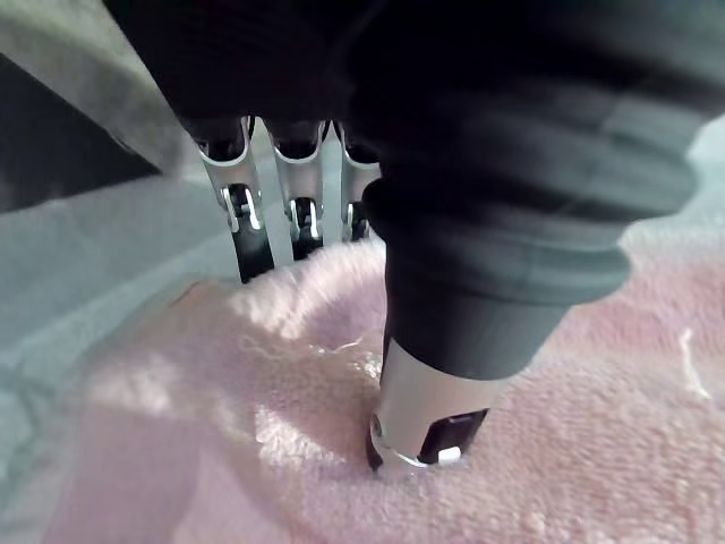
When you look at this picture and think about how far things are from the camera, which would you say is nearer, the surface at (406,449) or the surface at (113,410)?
The surface at (406,449)
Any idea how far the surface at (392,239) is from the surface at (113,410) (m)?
0.15 m
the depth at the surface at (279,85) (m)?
0.07 m
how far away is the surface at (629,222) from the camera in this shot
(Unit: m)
0.05 m
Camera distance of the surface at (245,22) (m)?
0.06 m
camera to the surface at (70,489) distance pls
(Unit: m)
0.12 m
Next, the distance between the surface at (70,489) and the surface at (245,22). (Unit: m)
0.16 m
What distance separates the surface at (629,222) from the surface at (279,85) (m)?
0.07 m
